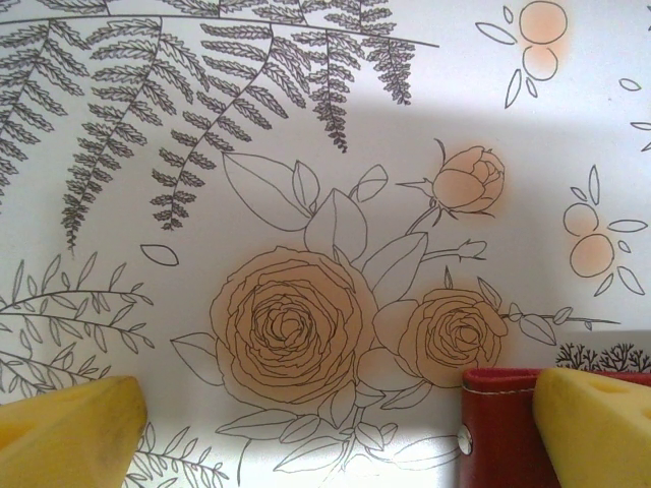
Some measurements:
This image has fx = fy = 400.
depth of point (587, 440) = 75mm
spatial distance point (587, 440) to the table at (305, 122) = 89mm
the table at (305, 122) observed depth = 95mm
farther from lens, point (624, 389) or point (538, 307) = Point (538, 307)
